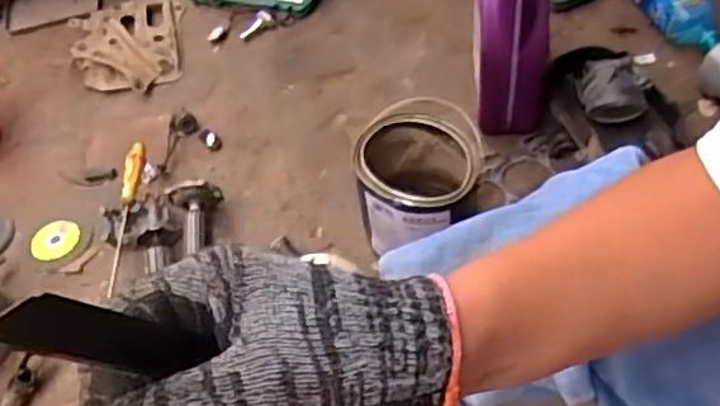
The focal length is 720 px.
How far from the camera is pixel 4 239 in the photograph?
1038mm

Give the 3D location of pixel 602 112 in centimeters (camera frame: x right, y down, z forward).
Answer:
(34.6, -12.9, 99.7)

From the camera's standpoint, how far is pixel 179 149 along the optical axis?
3.643 ft

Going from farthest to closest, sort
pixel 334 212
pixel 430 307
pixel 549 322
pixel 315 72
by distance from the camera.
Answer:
1. pixel 315 72
2. pixel 334 212
3. pixel 549 322
4. pixel 430 307

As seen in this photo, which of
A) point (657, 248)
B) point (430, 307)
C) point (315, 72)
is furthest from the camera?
point (315, 72)

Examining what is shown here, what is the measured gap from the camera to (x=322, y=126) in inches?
44.45

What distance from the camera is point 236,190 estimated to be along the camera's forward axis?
1.06m

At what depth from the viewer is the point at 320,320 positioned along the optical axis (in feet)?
0.78

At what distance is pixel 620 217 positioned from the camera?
0.33 metres

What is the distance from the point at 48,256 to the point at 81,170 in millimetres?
140

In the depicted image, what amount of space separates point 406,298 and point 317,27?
1.04 meters

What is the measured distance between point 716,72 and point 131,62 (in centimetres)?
92.7

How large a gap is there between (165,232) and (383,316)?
2.641 feet

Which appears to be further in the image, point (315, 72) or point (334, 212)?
point (315, 72)

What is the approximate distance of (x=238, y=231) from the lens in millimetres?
1064

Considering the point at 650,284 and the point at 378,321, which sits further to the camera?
the point at 650,284

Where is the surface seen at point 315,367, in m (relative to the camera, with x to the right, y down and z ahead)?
(-0.014, 0.051, 0.229)

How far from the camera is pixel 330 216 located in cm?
101.8

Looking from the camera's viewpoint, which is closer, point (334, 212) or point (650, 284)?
point (650, 284)

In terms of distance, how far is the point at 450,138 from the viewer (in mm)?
931

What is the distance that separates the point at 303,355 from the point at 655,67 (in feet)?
3.52

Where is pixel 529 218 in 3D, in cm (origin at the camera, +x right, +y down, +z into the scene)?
(10.6, 1.0, 44.3)

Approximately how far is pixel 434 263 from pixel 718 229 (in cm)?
26.8
